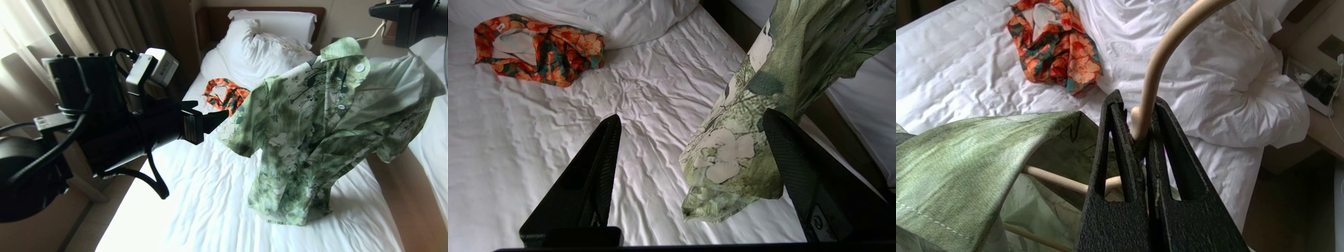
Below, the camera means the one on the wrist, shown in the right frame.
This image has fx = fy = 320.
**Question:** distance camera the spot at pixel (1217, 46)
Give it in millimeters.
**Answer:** 978 mm.

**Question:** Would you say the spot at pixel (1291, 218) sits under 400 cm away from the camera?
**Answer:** Yes.

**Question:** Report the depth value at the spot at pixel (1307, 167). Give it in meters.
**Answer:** 1.89 m.

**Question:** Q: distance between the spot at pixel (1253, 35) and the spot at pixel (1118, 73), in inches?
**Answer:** 21 in.

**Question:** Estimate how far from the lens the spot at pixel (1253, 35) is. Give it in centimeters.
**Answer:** 114 cm.

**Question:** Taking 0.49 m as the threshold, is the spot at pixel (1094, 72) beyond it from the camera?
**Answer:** Yes.

